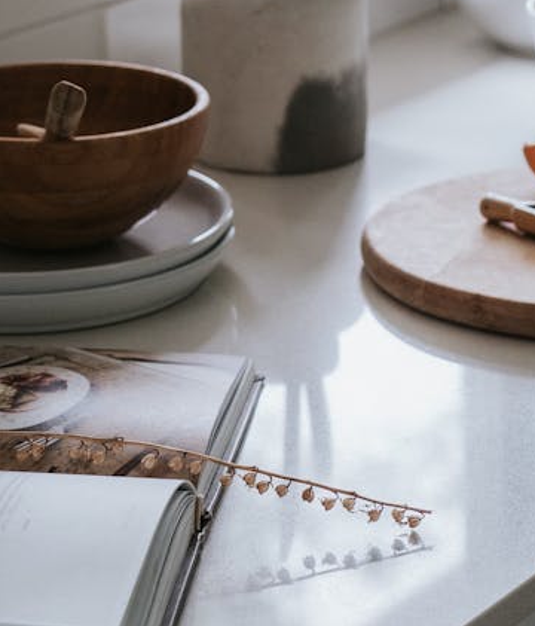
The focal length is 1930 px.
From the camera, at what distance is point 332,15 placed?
159cm

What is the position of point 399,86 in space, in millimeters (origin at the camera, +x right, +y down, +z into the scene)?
(129, -222, 1882)

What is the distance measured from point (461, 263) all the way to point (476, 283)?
38 mm

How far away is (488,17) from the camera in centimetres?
196

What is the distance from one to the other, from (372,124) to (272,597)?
827mm

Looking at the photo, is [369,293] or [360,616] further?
[369,293]

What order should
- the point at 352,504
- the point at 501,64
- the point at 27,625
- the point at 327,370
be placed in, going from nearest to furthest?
the point at 27,625, the point at 352,504, the point at 327,370, the point at 501,64

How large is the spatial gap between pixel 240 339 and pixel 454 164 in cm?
40

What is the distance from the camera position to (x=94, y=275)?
1.32 metres

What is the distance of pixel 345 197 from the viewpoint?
159cm

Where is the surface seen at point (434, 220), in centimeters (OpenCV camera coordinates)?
(13, -7, 144)

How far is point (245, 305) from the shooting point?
139 centimetres

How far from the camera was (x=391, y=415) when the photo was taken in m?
1.21

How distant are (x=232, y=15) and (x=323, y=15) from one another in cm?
7

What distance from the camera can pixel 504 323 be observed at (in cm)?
130

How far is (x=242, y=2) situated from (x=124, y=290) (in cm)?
35

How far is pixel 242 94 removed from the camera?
160 centimetres

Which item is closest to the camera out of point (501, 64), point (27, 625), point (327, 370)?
point (27, 625)

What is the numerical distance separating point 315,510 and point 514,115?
0.78 m

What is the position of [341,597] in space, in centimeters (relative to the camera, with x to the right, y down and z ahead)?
(4, 15, 100)

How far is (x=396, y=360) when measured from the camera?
4.22ft

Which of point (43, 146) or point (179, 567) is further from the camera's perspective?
point (43, 146)

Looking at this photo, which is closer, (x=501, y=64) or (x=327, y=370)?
(x=327, y=370)
